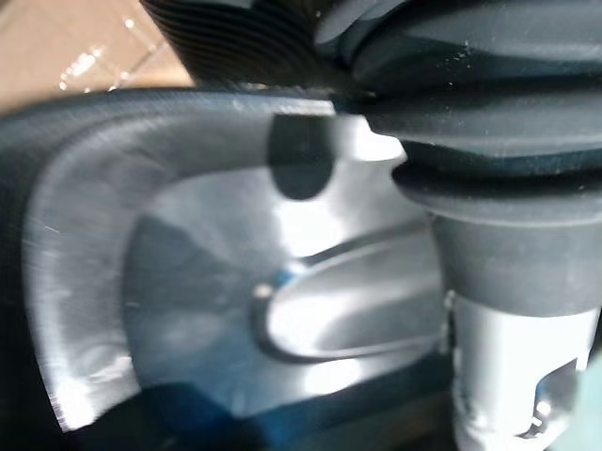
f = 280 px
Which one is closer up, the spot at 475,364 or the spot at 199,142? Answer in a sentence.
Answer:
Checking the spot at 475,364 against the spot at 199,142, the one with less depth is the spot at 475,364.
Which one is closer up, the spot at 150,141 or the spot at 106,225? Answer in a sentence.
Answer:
Checking the spot at 150,141 against the spot at 106,225, the one with less depth is the spot at 150,141.
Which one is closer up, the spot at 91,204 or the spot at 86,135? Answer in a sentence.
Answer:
Checking the spot at 91,204 against the spot at 86,135, the one with less depth is the spot at 86,135.
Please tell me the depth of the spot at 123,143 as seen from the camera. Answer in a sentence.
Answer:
The z-distance from the camera to the spot at 123,143 is 9.1 cm.
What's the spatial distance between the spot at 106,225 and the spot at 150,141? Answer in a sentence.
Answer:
The spot at 106,225 and the spot at 150,141 sit about 5.3 cm from each other.
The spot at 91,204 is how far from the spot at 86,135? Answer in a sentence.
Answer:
Measured in 3D, the distance from the spot at 86,135 to the spot at 91,204 is 3.7 cm.
